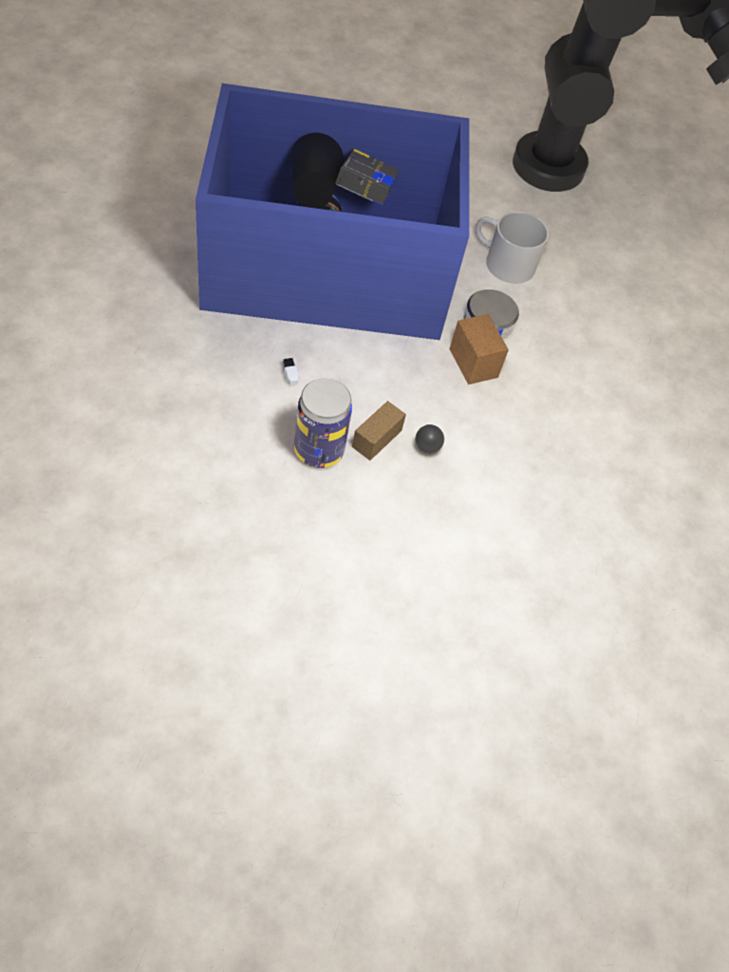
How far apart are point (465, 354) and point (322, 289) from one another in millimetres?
238

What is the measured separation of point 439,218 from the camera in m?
1.578

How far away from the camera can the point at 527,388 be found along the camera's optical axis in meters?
1.476

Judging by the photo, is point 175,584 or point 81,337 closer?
point 175,584

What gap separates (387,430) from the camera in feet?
4.421

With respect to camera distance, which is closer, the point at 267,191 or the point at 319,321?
the point at 319,321

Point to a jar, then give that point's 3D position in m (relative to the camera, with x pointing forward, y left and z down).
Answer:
(323, 422), at (1.259, 0.055, -0.084)

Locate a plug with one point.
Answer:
(290, 371)

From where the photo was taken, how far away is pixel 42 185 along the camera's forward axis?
1.585 m

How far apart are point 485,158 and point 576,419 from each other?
1.965 ft

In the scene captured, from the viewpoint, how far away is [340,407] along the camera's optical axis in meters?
1.261

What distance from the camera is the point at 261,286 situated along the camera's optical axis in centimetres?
142.9

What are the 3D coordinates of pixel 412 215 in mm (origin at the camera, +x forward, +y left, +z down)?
(1614, -81, -458)

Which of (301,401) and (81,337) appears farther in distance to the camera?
(81,337)

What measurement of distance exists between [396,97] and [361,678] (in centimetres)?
117.6

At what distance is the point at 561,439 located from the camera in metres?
1.431

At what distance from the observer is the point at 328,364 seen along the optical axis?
4.769 feet

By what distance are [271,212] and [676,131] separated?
98.8cm

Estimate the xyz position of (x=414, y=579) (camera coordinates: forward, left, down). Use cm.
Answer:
(127.4, -6.7, 12.5)
